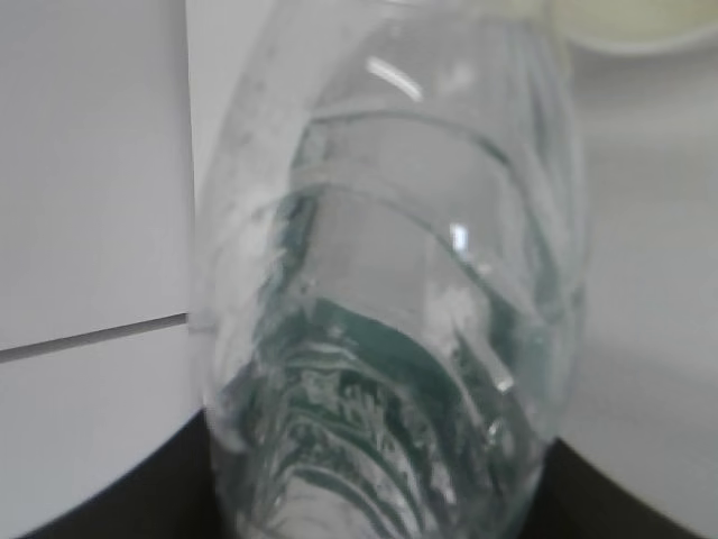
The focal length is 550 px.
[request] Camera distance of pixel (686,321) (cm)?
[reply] 19.2 cm or so.
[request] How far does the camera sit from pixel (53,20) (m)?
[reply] Close to 0.349 m.
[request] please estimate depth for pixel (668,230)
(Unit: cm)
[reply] Maybe 19.4 cm.
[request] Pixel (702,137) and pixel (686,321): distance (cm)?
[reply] Close to 6.2 cm.
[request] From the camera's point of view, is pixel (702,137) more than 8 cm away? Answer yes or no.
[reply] Yes
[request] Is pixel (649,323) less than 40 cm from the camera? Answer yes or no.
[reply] Yes
